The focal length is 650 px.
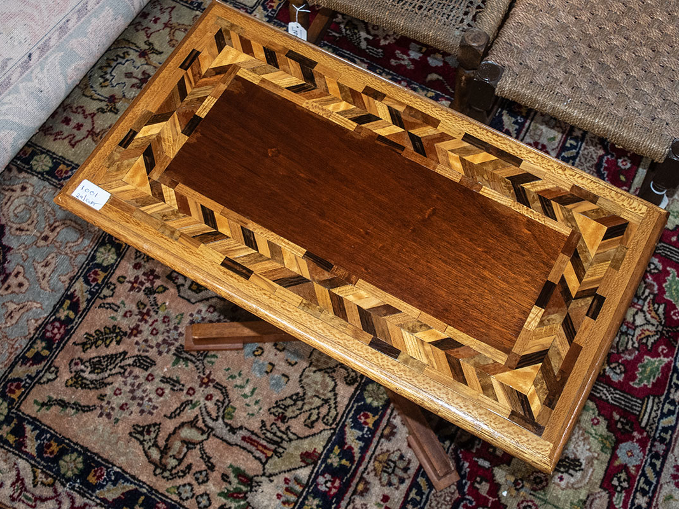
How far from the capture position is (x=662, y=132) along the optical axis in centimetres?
148

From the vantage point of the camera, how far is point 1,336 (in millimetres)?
1787

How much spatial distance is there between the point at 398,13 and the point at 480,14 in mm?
207

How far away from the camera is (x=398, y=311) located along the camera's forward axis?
1218mm

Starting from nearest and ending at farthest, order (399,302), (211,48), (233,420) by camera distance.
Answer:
(399,302) → (211,48) → (233,420)

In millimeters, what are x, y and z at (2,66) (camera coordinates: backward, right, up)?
(-1724, -874, 489)

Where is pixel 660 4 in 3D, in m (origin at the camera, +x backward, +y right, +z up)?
(-1.61, 0.80, 0.62)

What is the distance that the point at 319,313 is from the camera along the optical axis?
122 centimetres

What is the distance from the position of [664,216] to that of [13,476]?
164 centimetres

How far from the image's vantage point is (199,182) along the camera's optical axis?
1312mm

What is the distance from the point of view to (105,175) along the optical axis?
1.31 metres

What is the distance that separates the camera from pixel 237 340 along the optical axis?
1735 mm

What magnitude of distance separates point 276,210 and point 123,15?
108cm

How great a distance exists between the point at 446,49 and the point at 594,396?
3.24 ft

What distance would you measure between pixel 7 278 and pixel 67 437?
0.49 metres

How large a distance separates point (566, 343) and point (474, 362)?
0.59ft

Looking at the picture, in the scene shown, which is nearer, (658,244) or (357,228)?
(357,228)

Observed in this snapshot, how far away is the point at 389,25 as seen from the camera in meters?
1.66

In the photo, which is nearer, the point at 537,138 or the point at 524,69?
the point at 524,69

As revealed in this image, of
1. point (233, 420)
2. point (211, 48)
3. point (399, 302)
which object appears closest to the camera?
point (399, 302)

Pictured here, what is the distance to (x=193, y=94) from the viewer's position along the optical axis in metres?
1.40

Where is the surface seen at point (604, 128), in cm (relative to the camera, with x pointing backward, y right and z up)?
(-151, 62, 29)
